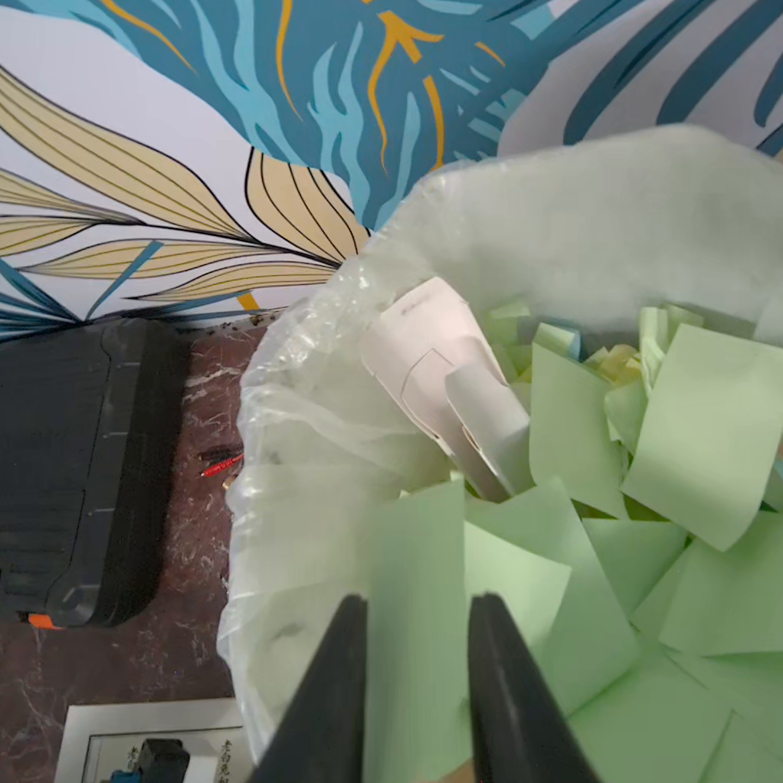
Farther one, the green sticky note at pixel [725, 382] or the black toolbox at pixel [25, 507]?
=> the black toolbox
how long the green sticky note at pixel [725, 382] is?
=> approx. 74 mm
